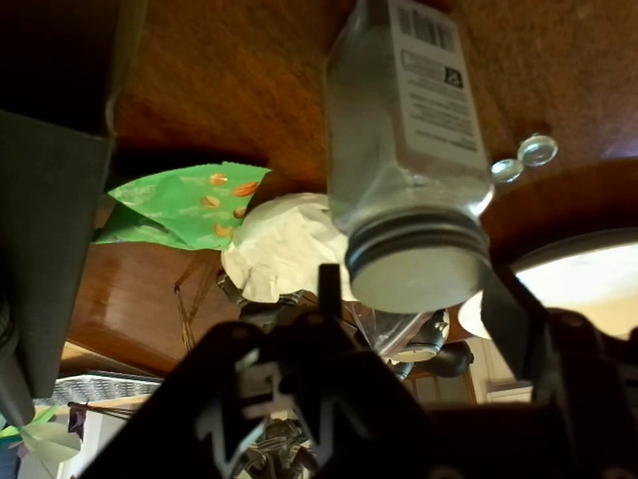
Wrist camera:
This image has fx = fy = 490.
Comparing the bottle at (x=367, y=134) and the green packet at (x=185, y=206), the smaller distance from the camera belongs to the bottle.
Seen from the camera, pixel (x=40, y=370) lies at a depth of 38.4 centimeters.
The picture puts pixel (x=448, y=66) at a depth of 17.0 centimeters.
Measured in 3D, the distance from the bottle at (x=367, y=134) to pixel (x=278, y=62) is 7.5 centimeters.
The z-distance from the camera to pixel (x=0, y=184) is 16.6 centimeters.
